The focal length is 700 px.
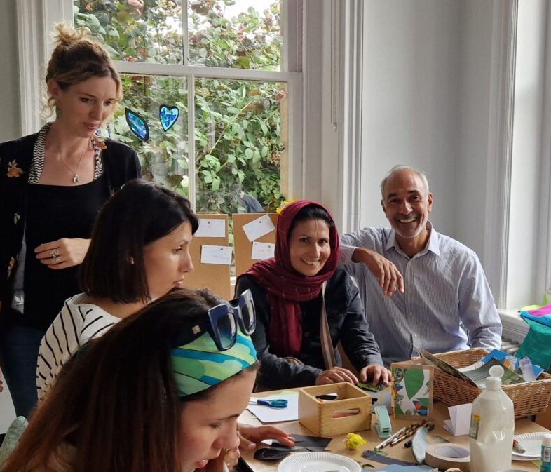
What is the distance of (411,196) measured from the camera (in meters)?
2.70

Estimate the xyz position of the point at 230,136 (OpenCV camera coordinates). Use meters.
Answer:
(-0.21, -0.45, 3.21)

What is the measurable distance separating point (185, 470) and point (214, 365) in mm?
151

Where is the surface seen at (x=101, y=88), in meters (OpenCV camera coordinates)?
(-0.49, -0.42, 2.01)

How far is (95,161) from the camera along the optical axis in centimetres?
210

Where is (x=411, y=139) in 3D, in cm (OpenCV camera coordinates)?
(64, -46, 329)

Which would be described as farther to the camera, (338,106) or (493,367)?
(338,106)

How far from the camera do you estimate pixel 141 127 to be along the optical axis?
304cm

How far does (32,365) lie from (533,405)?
4.46 feet

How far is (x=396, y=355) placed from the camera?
269cm

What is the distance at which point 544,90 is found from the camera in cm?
306

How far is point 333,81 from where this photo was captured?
320cm

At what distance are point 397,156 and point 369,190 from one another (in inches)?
8.8

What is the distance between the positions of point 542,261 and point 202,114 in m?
1.67

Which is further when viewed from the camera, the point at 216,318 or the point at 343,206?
the point at 343,206

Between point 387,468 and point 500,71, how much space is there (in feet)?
6.96

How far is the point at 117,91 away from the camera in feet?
6.78

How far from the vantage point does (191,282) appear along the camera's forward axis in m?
3.08

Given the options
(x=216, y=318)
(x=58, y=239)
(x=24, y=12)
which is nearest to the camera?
(x=216, y=318)

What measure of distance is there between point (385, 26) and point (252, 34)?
1.98ft

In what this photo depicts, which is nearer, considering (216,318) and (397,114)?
(216,318)

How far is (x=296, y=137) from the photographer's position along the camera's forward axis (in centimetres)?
336

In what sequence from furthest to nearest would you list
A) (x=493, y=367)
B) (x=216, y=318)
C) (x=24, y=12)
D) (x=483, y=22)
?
(x=483, y=22)
(x=24, y=12)
(x=493, y=367)
(x=216, y=318)
